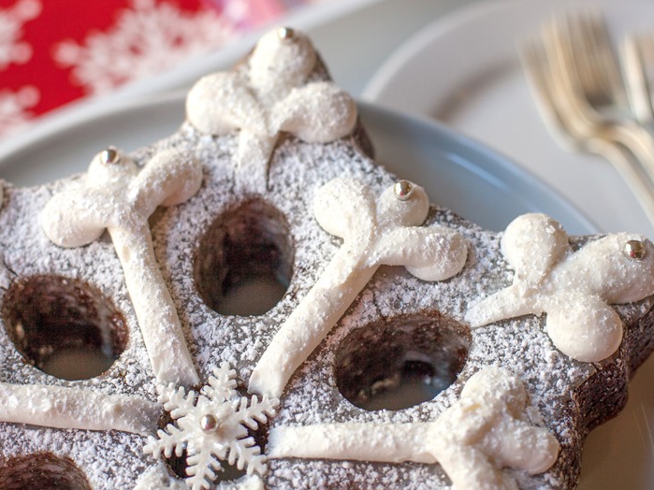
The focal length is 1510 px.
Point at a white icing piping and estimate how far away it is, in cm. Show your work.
Pixel: (448, 445)
Opposite edges: (269, 439), (557, 453)
Size in the image = √((557 - 269)² + (453 - 439)²) = 288 px
Real size ≈ 7.5 cm
Distance = focal length · real size / size in the image = 1510 · 7.5 / 288 = 39.3 cm
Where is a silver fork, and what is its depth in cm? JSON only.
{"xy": [643, 151], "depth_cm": 55.2}
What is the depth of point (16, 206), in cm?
42.8
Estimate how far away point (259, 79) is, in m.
0.44
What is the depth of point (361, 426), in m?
0.39
